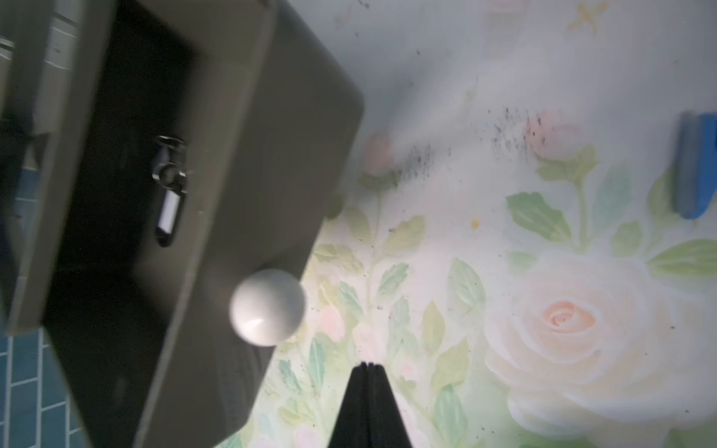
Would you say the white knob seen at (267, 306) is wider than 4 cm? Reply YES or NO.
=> NO.
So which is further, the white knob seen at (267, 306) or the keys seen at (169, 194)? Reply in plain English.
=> Of the white knob seen at (267, 306) and the keys seen at (169, 194), the one sitting further away is the keys.
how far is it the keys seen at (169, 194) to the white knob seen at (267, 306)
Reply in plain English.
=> Going straight from the keys seen at (169, 194) to the white knob seen at (267, 306) covers 0.131 m.
